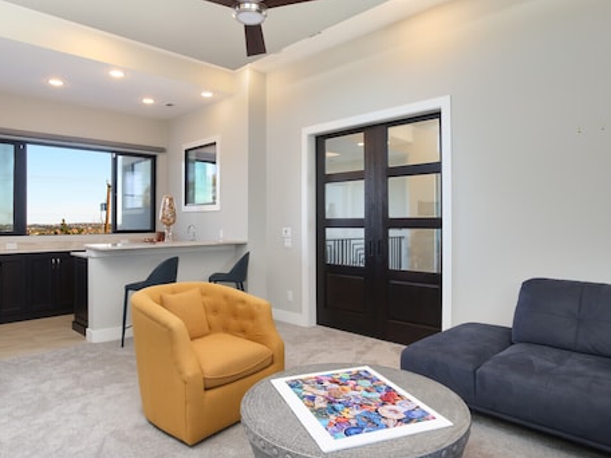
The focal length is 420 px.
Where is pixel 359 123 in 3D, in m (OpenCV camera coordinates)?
(0.59, -1.15, 4.56)

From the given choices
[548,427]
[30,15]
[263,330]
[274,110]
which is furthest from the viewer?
[274,110]

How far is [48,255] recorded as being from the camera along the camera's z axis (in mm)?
5547

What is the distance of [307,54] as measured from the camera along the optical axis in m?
4.98

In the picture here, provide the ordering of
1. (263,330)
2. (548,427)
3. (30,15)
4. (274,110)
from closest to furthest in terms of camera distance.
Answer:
1. (548,427)
2. (263,330)
3. (30,15)
4. (274,110)

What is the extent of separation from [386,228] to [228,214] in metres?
2.23

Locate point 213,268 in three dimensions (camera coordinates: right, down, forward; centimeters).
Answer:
(-117, 50, 538)

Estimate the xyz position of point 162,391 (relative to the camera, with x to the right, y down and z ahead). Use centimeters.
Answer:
(-83, 94, 247)

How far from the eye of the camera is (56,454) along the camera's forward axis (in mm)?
2291

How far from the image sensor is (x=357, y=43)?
14.9ft

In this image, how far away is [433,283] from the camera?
159 inches

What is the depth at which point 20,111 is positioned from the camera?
542cm

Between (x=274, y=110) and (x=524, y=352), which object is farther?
(x=274, y=110)

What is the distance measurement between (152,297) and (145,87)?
10.9 ft

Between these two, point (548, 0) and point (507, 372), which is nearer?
point (507, 372)

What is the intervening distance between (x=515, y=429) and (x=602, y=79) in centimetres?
248

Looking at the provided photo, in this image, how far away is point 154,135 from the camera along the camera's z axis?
6.67 m

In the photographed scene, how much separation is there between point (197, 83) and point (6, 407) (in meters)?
3.81

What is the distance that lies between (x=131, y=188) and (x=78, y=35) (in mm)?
2872

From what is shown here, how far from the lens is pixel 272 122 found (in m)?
5.51

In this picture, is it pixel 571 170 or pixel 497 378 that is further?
pixel 571 170

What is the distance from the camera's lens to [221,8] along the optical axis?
3.34 m

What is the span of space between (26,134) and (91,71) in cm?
165
